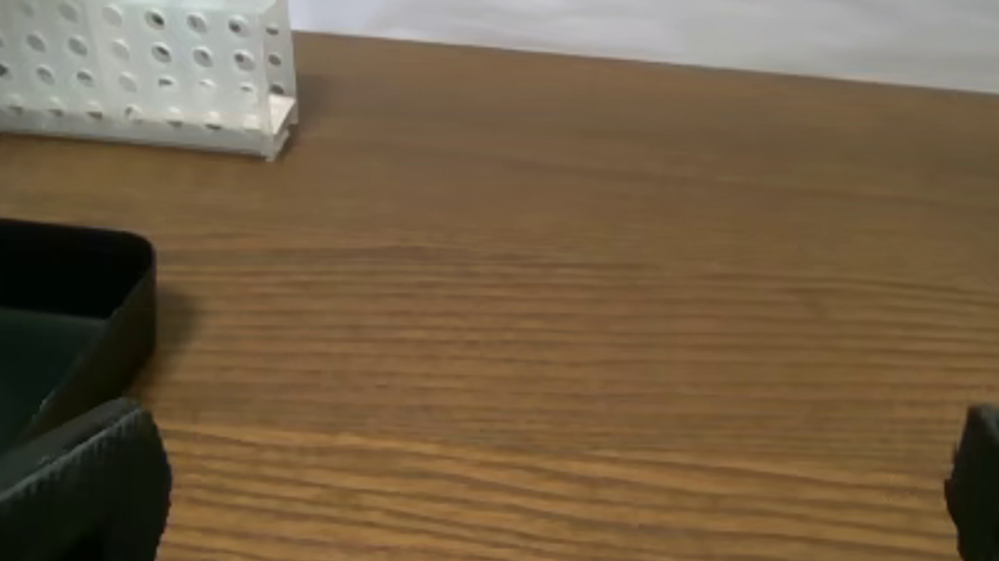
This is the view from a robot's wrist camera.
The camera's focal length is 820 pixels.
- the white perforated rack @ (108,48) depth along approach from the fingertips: 34.2cm
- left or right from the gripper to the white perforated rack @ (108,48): left
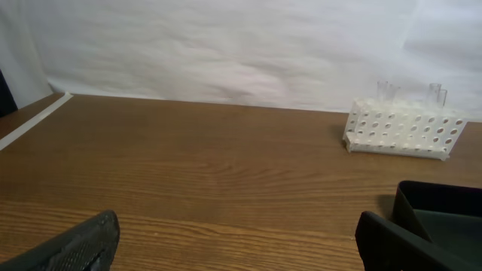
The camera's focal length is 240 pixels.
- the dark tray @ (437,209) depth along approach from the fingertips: 19.7cm
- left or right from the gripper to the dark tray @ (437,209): right
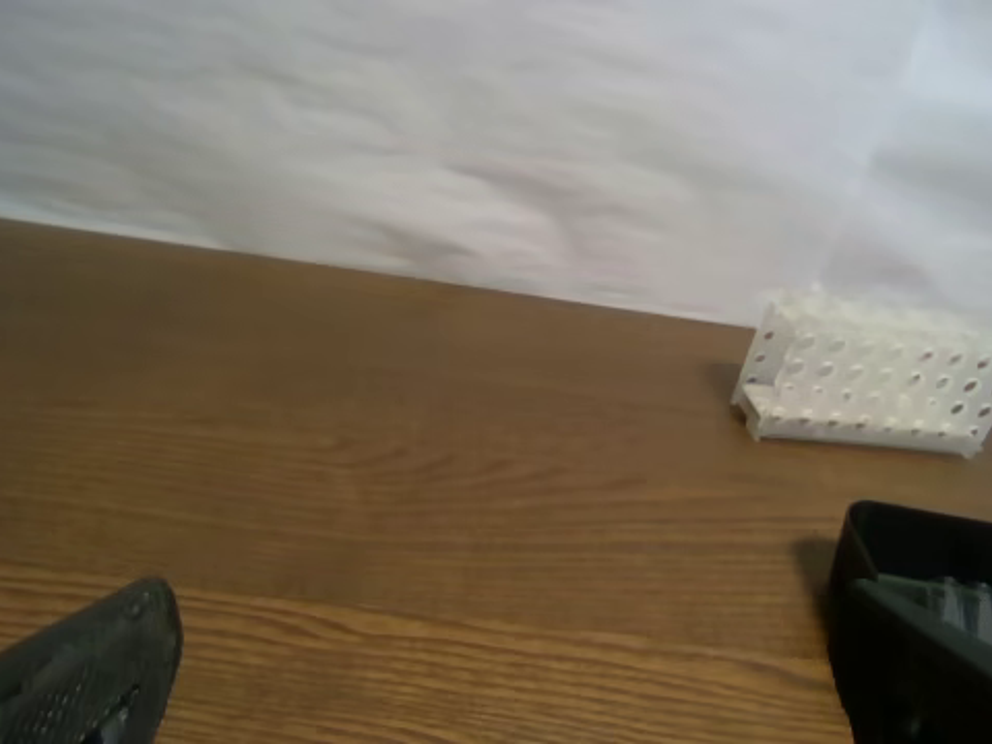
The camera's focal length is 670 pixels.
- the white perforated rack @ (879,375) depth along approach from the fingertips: 35.5cm
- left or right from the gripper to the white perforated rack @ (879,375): right
